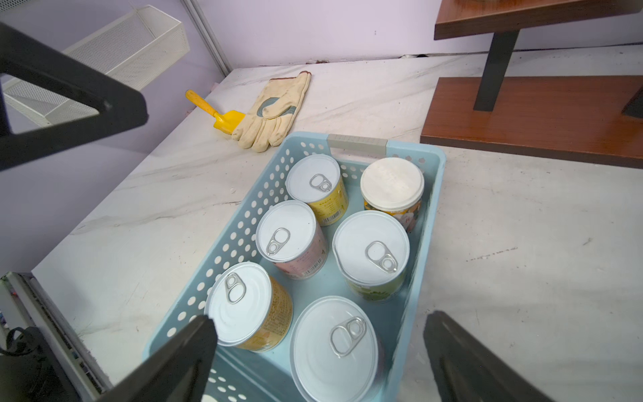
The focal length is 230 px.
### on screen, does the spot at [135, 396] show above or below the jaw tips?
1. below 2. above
1

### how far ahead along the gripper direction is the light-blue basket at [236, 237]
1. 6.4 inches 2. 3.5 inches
1

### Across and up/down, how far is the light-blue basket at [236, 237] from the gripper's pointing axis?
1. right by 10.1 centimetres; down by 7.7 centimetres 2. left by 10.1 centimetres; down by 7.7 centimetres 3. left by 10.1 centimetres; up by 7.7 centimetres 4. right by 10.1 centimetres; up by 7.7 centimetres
2

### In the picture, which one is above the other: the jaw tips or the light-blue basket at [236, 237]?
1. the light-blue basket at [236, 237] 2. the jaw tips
1

